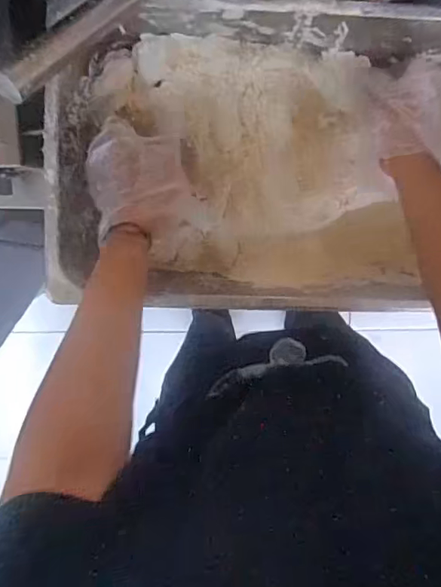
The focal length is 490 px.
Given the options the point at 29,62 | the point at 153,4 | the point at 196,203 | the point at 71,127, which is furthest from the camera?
the point at 196,203

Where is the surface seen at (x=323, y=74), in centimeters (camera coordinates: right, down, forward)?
(13.0, -27.7, 59.0)

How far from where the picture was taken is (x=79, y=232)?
1.886 feet

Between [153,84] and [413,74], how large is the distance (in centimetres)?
30.7

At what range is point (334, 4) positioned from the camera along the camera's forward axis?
0.486 m

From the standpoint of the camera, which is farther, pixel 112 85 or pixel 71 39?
pixel 112 85

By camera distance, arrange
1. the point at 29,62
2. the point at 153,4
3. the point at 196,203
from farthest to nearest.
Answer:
the point at 196,203, the point at 153,4, the point at 29,62

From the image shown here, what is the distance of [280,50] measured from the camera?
56.2cm

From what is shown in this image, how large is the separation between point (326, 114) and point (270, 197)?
0.139 metres

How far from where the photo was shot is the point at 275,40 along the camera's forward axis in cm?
55.6

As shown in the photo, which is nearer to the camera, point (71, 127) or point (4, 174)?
point (71, 127)

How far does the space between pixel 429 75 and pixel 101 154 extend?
1.270ft

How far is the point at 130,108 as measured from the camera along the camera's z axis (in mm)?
578

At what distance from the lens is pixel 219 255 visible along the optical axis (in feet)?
2.089

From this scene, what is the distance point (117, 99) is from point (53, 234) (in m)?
0.186

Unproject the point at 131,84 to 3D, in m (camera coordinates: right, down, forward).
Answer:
(-0.107, -0.256, 0.585)

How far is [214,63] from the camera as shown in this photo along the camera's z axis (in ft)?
1.817

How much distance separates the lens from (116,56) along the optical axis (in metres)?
0.589

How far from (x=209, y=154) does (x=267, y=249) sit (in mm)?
139

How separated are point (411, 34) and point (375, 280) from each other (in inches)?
11.83

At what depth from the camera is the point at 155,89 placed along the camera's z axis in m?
0.573

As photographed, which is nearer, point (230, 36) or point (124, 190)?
point (124, 190)

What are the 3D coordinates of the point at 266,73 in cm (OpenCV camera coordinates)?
(5.5, -26.3, 56.0)
